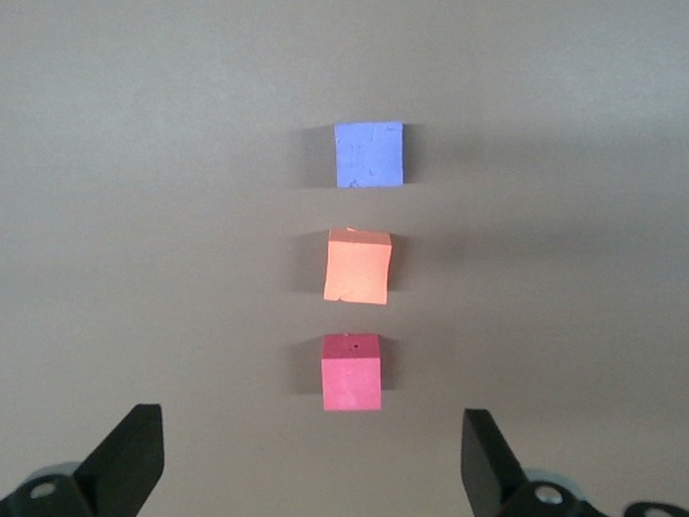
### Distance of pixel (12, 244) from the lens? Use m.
Looks like 0.550 m.

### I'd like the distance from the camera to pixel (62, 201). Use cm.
That's 53.8 cm.

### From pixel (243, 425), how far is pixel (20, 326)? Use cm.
Estimated: 27.7 cm.

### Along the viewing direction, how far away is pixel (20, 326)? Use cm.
Looks like 57.4 cm.

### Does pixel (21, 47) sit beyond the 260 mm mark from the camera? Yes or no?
Yes.

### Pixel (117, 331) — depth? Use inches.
Depth: 22.6 in.

